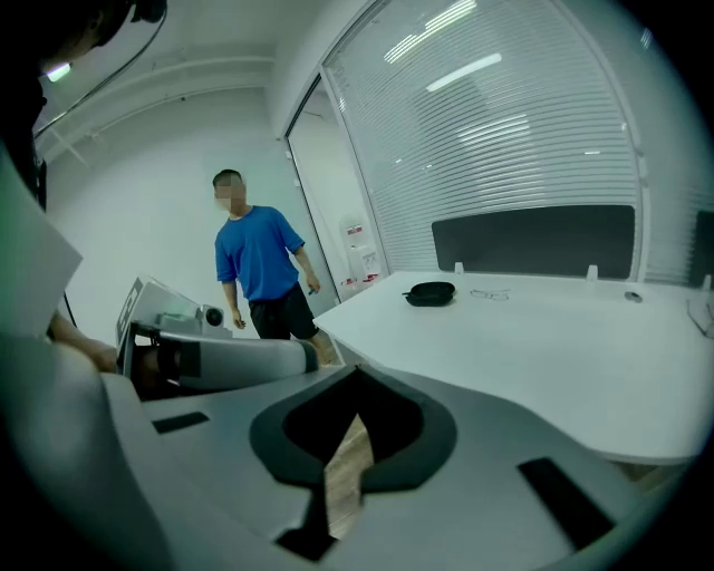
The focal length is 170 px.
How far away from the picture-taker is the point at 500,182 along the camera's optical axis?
44.7cm

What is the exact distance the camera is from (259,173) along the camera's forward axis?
4.162 ft

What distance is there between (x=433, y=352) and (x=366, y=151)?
3.330 feet

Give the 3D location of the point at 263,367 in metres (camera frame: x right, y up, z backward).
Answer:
(-0.047, -0.042, -0.073)

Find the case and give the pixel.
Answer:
(431, 293)

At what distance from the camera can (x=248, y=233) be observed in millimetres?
757

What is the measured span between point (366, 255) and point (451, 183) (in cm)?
136.3

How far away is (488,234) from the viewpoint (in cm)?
52.3

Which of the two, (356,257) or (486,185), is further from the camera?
(356,257)

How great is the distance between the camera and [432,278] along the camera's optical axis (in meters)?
0.729

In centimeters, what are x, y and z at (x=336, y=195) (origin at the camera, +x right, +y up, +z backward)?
(-26.5, 107.0, -188.6)

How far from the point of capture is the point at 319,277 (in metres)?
1.655

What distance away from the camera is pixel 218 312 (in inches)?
5.27

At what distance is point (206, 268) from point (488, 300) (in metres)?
1.774

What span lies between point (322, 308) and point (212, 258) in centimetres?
110.9

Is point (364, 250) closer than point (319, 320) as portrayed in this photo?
No

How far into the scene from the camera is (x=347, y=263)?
2032 mm

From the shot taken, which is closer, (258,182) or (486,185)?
(486,185)
